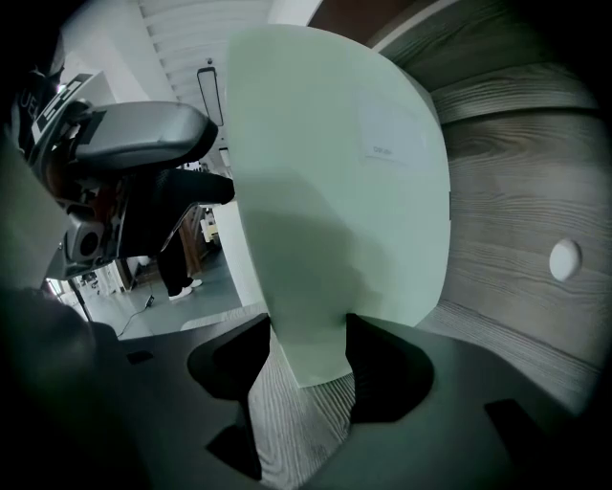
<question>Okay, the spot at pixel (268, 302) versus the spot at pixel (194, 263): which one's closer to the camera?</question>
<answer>The spot at pixel (268, 302)</answer>
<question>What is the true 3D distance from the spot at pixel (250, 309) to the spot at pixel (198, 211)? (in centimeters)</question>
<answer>299 centimeters</answer>
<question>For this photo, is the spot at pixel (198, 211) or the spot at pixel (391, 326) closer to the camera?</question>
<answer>The spot at pixel (391, 326)</answer>
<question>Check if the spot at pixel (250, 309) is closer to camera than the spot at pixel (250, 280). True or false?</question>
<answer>True</answer>
